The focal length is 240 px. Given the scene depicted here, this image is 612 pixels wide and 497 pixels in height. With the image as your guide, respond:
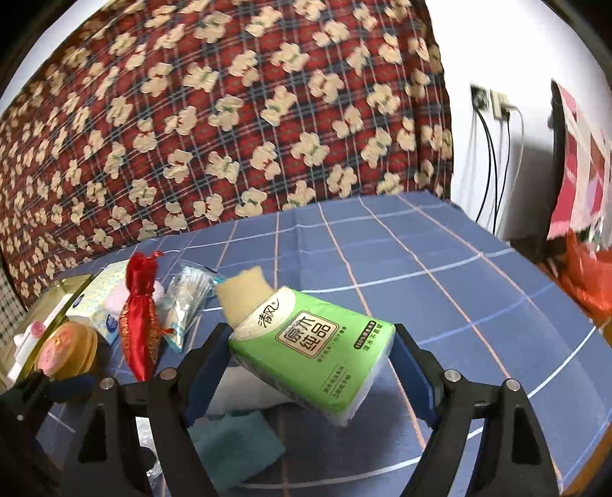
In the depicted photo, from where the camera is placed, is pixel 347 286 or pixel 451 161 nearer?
pixel 347 286

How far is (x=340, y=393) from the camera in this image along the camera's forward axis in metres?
0.076

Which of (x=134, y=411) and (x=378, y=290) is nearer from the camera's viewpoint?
(x=134, y=411)

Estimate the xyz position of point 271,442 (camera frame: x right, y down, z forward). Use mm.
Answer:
(-23, 109, 112)

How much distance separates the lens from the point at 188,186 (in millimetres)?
434

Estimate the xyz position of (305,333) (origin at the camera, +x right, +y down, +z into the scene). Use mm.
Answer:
(-2, 31, 100)

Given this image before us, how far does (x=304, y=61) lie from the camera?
13.13 inches

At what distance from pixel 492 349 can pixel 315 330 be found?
16.4 centimetres

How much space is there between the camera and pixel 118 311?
0.199 meters

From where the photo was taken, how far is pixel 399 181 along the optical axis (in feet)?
1.609

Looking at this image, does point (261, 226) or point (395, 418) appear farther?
point (261, 226)

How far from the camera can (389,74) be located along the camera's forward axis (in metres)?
0.357

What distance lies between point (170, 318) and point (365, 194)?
0.451m

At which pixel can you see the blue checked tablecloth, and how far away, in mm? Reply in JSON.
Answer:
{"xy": [421, 275], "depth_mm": 245}

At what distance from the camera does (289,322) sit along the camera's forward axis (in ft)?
0.350

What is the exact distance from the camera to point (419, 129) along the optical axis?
419 millimetres

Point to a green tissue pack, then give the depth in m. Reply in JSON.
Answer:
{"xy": [312, 350], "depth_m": 0.093}

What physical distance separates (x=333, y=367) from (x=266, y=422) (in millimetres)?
88

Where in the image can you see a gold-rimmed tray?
[57,298]

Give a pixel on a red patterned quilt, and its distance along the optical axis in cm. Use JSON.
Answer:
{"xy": [230, 115], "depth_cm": 37.3}

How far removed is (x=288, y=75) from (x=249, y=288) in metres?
0.427
